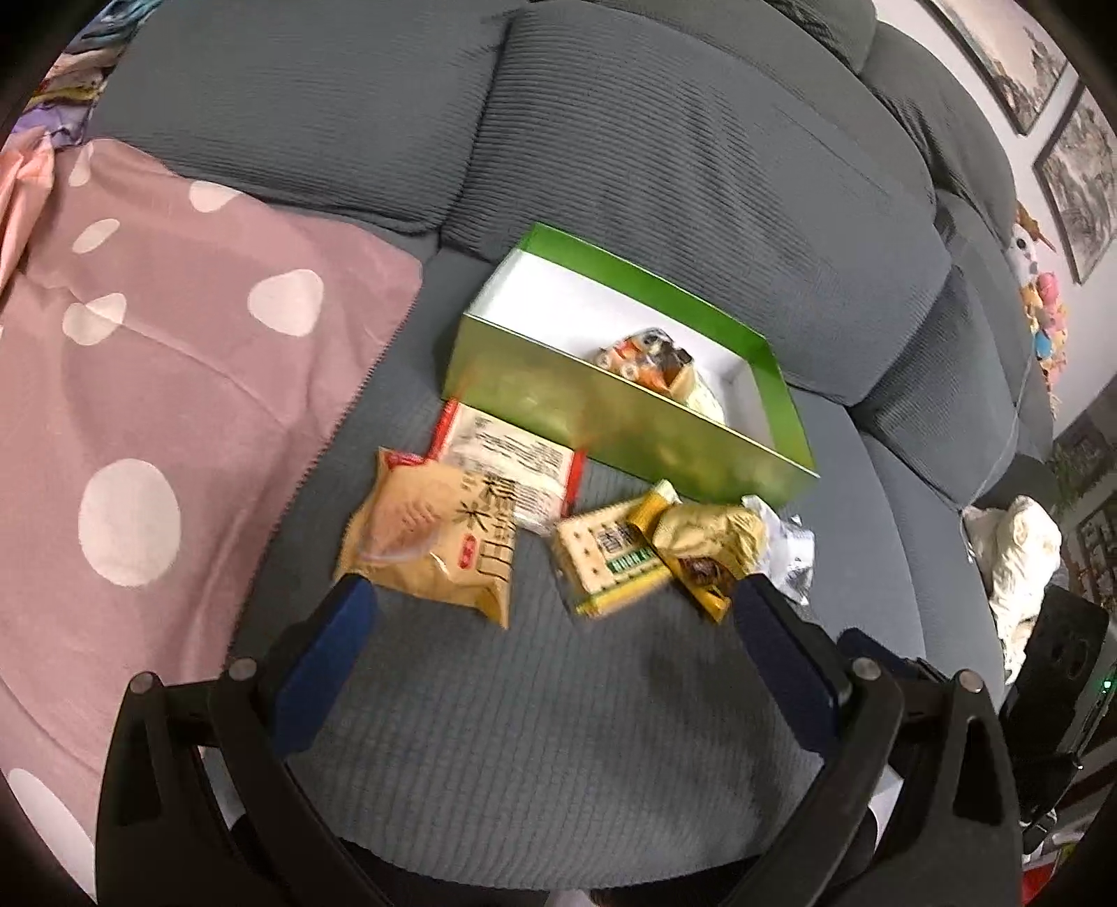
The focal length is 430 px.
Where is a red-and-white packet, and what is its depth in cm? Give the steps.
Location: (510, 454)
Opposite edges: (432, 441), (572, 499)
Span in the image = √((572 − 432)² + (499 − 441)²) = 152 px
Physical span ≈ 9.2 cm
Distance from the camera = focal length × physical span ÷ span in the image = 430 × 9.2 ÷ 152 = 26.0 cm
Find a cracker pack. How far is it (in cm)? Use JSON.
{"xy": [608, 559], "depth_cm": 23.2}
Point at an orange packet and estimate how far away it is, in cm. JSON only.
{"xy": [643, 353], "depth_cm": 31.2}
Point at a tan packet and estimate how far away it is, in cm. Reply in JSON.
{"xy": [433, 538], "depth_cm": 18.6}
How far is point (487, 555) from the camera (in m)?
0.192
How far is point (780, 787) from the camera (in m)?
0.188
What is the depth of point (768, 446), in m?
0.342
